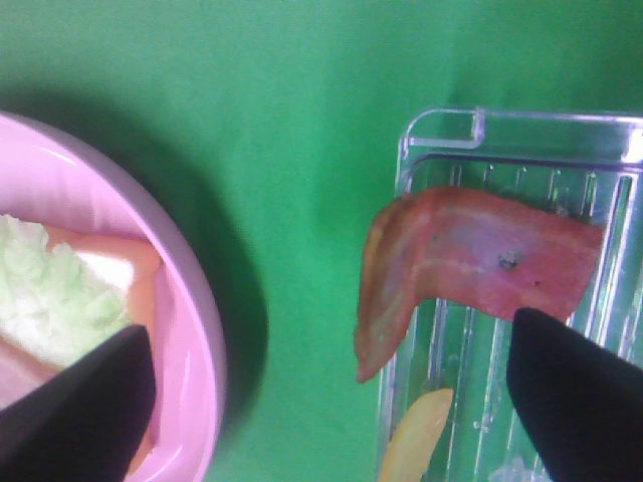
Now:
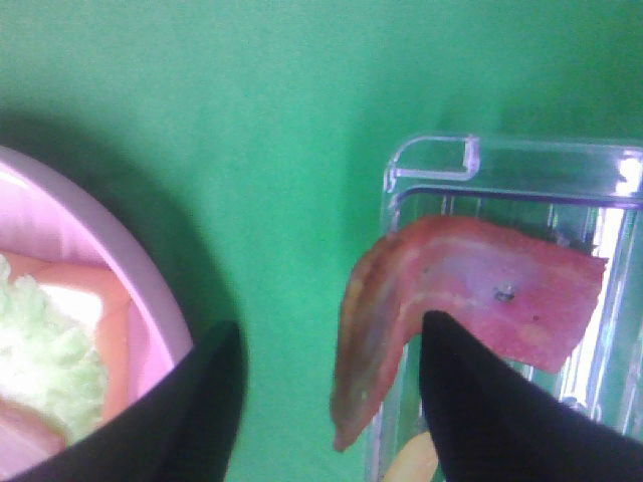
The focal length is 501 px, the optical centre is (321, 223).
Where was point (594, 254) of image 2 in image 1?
[591, 223]
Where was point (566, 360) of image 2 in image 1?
[564, 322]
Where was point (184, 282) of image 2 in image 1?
[208, 253]
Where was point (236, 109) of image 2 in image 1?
[258, 90]
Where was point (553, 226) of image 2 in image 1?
[553, 197]
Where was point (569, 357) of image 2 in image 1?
[568, 319]
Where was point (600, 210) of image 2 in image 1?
[597, 180]
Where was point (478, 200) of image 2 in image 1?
[485, 174]
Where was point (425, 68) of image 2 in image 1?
[436, 50]
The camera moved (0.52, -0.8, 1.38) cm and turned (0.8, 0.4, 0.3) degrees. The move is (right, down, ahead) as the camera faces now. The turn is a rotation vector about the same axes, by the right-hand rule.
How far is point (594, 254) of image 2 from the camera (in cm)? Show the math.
In image 1: (591, 223)
Lens distortion: small
Corrected for the turn = (591, 223) rotated by (-0.8, -0.4, -0.3) degrees = (587, 229)
Parallax in y = 229 - 254 = -25 px
Pixels from centre = 229 - 223 = 6 px
Depth = (focal length * move down - pixels from centre * move ahead) / parallax = (501 * (-0.8) - 6 * 1.38) / (-25) = (-400.8 - 8.28) / (-25) = -409.08 / (-25) = 16.4 cm
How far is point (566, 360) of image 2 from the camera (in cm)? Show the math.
In image 1: (564, 322)
Lens distortion: small
Corrected for the turn = (564, 322) rotated by (-0.8, -0.4, -0.3) degrees = (561, 328)
Parallax in y = 328 - 360 = -32 px
Pixels from centre = 328 - 223 = 105 px
Depth = (focal length * move down - pixels from centre * move ahead) / parallax = (501 * (-0.8) - 105 * 1.38) / (-32) = (-400.8 - 144.9) / (-32) = -545.7 / (-32) = 17.1 cm
